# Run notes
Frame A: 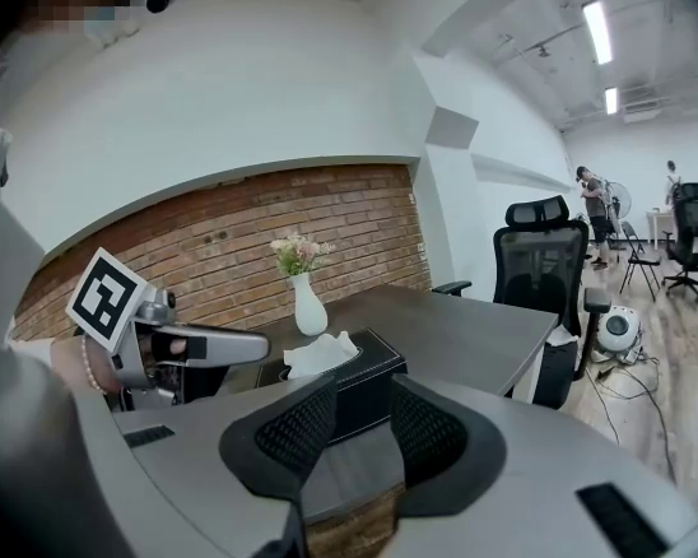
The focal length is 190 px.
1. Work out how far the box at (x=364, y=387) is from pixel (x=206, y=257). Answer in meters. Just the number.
0.865
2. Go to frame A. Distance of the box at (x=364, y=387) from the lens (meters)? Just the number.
0.218
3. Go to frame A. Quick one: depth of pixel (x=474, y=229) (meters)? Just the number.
1.026
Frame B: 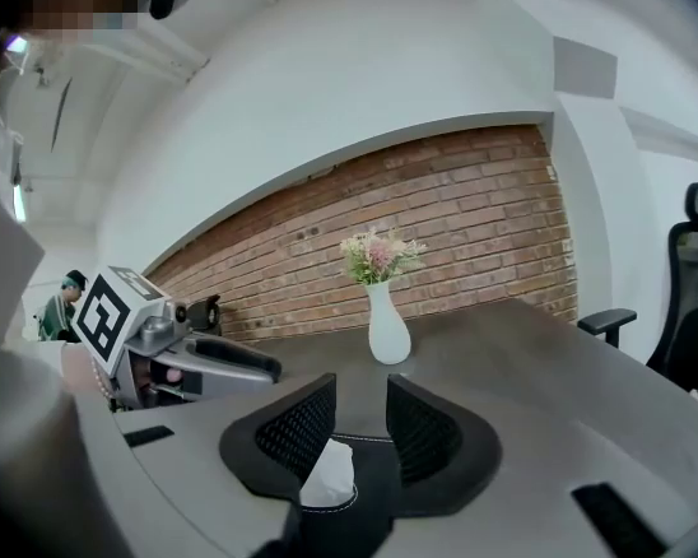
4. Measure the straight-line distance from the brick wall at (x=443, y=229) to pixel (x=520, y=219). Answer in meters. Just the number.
0.312
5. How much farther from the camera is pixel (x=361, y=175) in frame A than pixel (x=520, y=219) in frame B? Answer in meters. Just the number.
0.418
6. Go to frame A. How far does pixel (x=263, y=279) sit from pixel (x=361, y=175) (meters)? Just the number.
0.736
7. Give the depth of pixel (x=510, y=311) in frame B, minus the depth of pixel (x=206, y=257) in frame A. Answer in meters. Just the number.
-0.260
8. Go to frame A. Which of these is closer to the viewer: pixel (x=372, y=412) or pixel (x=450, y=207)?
pixel (x=372, y=412)
